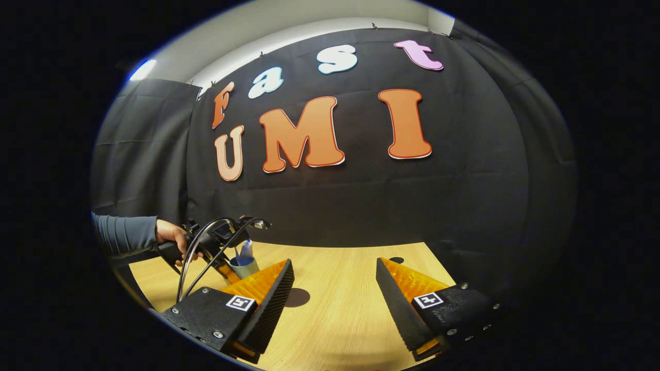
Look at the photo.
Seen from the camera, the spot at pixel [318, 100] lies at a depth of 559 millimeters.
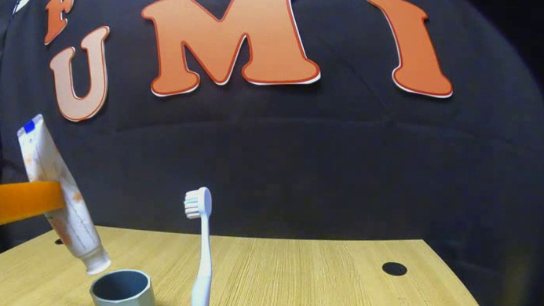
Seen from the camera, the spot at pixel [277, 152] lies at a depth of 517 millimeters.
